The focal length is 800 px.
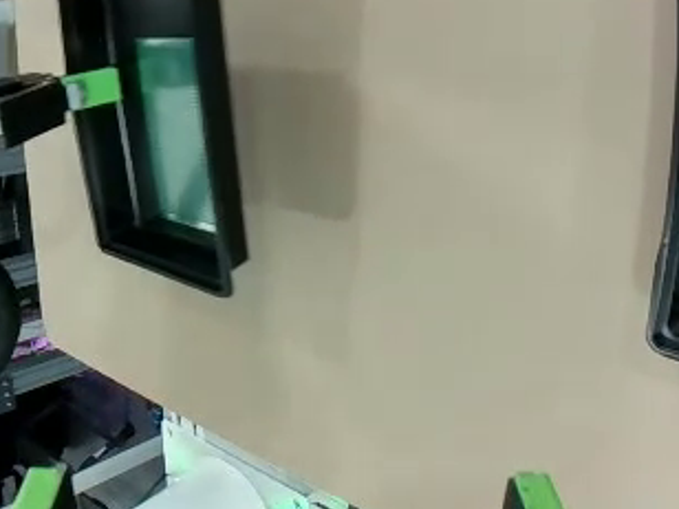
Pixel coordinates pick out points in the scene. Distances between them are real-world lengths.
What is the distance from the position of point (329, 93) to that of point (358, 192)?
0.062m

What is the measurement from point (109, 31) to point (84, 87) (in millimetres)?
46

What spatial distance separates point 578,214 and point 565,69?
2.80 inches

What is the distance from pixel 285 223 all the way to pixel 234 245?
0.066 m

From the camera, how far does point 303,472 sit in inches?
21.98

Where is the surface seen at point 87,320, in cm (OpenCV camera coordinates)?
(-23.8, 6.2, 71.6)

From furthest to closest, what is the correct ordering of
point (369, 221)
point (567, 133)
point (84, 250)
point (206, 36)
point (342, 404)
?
point (84, 250)
point (342, 404)
point (369, 221)
point (206, 36)
point (567, 133)

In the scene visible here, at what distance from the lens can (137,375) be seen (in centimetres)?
67.9

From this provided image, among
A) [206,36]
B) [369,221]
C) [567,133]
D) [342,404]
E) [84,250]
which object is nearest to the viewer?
[567,133]

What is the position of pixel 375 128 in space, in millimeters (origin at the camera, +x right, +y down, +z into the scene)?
(21, -72, 448)

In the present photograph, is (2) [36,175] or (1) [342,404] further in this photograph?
(2) [36,175]

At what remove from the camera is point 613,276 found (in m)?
0.372

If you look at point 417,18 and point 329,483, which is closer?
point 417,18

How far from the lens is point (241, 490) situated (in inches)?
31.97

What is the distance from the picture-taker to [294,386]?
0.541m

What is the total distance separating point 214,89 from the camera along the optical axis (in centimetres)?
41.2

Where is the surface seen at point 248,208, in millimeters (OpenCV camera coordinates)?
(-62, -32, 533)

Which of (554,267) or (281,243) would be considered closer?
(554,267)

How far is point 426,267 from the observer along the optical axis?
446 mm

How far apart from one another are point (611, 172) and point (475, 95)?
3.27 inches

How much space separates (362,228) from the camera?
0.471 m

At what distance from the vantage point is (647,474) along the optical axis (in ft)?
1.240

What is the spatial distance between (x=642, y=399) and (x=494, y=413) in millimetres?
91
